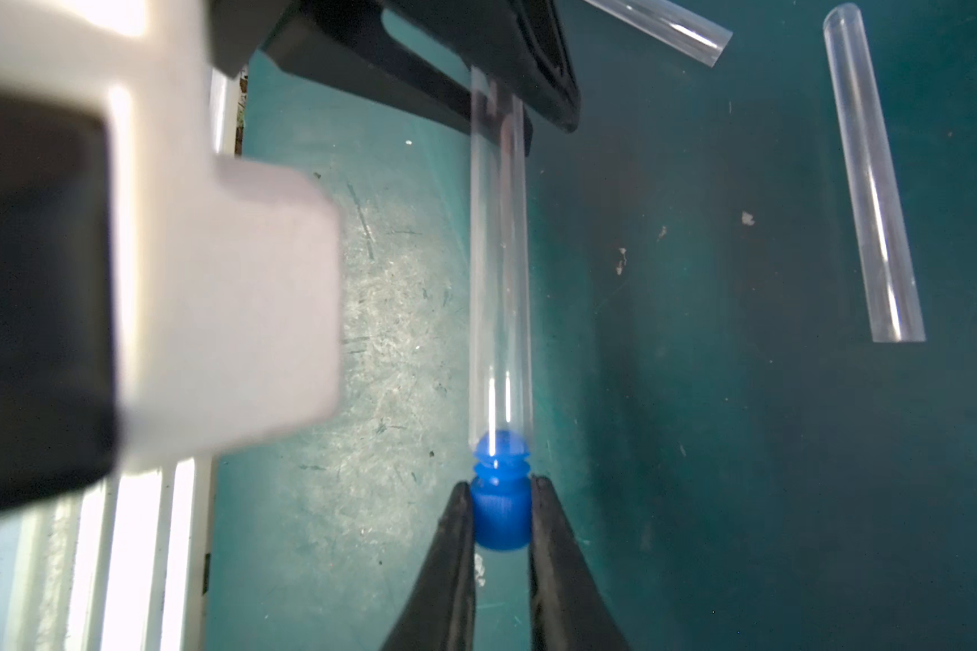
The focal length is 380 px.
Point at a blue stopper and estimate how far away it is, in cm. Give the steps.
Position in the image: (490, 536)
Opposite edges: (470, 490), (530, 490)
Size in pixels = 530 - 470 = 60 px
Physical size ≈ 1.4 cm
Depth = focal length × physical size / size in pixels = 380 × 1.4 / 60 = 8.9 cm
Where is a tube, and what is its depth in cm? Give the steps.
Position in the image: (895, 312)
Opposite edges: (839, 6), (899, 341)
Size in pixels = √((899 - 839)² + (341 - 6)²) = 340 px
Physical size ≈ 15.7 cm
Depth = focal length × physical size / size in pixels = 380 × 15.7 / 340 = 17.5 cm
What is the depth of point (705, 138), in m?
0.189
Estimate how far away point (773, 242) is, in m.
0.176
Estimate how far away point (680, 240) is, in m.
0.181
